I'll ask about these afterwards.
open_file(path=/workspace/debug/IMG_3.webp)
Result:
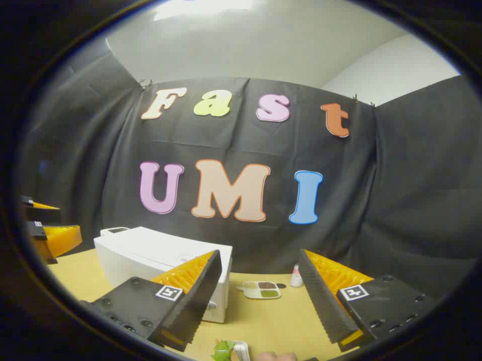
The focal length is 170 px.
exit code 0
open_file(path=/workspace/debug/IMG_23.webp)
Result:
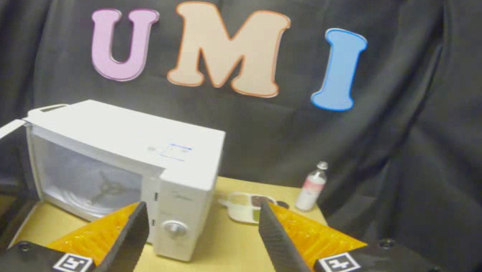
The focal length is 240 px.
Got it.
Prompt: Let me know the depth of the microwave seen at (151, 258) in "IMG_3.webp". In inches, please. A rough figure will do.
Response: 14 inches, roughly.

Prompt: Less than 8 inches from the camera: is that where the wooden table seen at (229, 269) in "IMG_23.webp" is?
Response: No

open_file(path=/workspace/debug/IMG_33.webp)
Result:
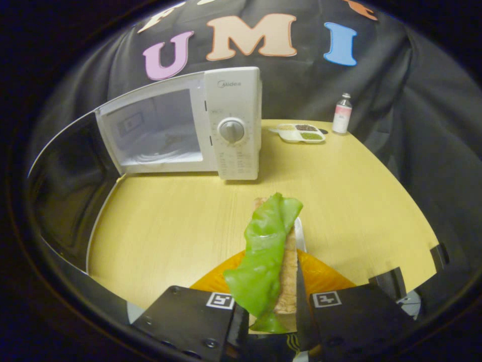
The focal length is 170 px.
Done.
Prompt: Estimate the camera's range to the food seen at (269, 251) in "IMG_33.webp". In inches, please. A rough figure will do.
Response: It's roughly 4 inches from the lens.

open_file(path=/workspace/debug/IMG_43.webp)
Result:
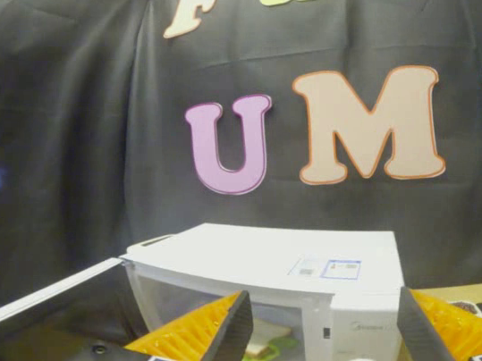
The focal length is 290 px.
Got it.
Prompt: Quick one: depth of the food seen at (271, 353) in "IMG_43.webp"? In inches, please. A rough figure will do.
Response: The camera is 16 inches from the food seen at (271, 353) in "IMG_43.webp".

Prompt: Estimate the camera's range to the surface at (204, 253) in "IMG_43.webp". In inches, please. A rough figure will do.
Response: 18 inches or so.

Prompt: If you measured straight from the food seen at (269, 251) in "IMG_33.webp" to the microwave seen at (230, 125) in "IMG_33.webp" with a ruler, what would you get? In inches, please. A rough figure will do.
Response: Close to 9 inches.

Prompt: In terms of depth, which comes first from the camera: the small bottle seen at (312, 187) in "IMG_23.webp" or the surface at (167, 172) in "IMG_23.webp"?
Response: The surface at (167, 172) in "IMG_23.webp" is nearer.

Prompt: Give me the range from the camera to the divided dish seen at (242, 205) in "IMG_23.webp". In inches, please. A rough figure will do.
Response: Its depth is about 27 inches.

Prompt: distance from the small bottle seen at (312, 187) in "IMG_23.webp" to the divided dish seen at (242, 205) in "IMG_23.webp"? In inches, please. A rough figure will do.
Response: It comes to 9 inches.

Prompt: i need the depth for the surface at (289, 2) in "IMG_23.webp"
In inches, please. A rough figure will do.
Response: Looks like 26 inches.

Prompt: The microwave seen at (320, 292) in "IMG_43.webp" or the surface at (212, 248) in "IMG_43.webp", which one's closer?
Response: the microwave seen at (320, 292) in "IMG_43.webp"

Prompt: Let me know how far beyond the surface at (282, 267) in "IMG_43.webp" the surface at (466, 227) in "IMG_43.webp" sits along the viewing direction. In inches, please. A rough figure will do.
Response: Something like 7 inches.

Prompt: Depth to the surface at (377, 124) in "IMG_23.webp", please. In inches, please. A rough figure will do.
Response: It's roughly 31 inches from the lens.

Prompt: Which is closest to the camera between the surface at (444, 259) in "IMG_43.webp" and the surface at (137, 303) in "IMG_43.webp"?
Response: The surface at (137, 303) in "IMG_43.webp" is closer.

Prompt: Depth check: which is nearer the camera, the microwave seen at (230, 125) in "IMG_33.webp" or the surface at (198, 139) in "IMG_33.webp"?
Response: The microwave seen at (230, 125) in "IMG_33.webp" is nearer.

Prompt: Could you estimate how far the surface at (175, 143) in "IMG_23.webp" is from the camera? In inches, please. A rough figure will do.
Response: Estimated at 19 inches.

